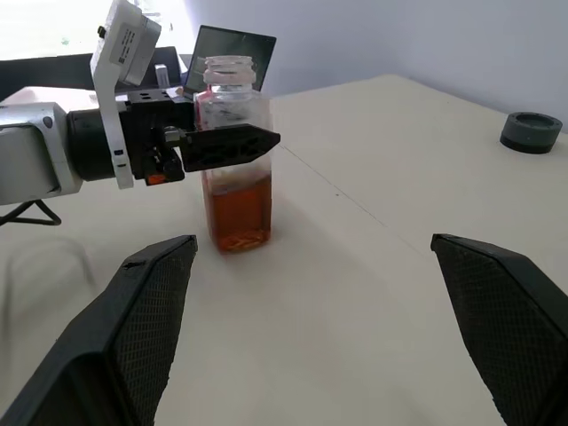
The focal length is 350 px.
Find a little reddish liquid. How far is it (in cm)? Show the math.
Position in the image: (240, 209)
Opposite edges: (207, 213), (271, 212)
Apparent span = sqrt((271 - 207)^2 + (213 - 212)^2) = 64 px
Actual span ≈ 5.5 cm
Depth = focal length * actual span / apparent span = 350 * 5.5 / 64 = 30.1 cm
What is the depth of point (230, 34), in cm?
92.3
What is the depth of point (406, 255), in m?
0.31
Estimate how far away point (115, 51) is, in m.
0.19
